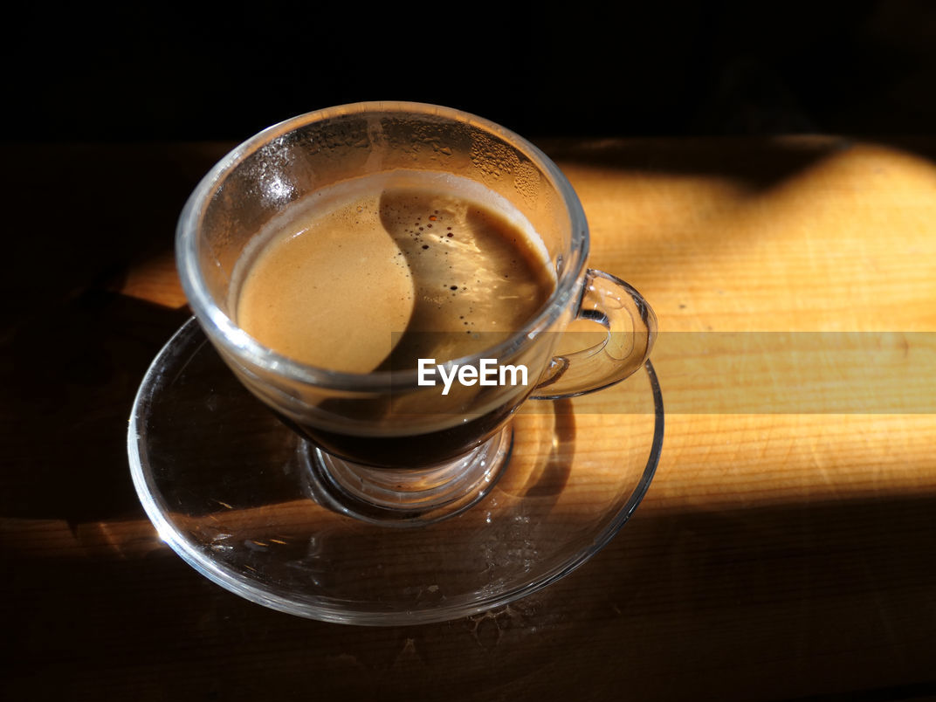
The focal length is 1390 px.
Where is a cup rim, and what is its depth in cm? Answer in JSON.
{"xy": [366, 379], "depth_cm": 22.3}
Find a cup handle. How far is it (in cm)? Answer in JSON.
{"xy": [611, 349], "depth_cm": 27.3}
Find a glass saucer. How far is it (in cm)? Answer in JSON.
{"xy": [375, 565], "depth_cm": 26.3}
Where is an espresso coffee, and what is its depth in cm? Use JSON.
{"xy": [397, 305], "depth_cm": 26.4}
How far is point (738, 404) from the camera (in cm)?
29.7
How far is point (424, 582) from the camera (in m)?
0.260
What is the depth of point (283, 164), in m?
0.264
